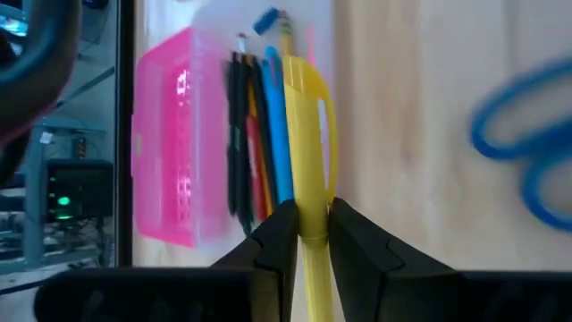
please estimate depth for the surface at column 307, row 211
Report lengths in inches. 3.8
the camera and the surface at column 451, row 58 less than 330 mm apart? yes
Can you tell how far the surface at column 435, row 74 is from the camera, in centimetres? 16.8
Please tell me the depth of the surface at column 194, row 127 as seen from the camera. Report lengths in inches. 10.2
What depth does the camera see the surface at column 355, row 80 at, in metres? 0.201
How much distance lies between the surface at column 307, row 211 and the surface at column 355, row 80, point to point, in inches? 5.3
